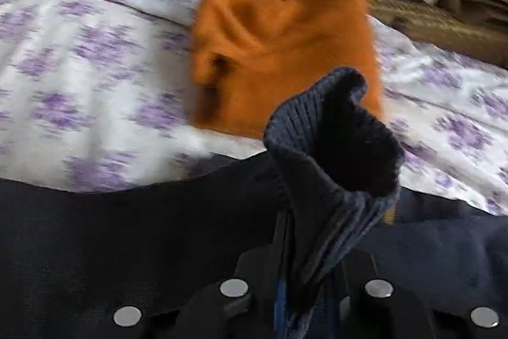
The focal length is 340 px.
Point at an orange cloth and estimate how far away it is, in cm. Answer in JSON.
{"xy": [260, 45], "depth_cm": 30.4}
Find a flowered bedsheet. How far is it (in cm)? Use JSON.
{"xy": [66, 85], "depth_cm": 26.6}
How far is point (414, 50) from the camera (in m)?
0.390
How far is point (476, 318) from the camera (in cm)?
6.5
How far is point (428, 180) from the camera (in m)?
0.292
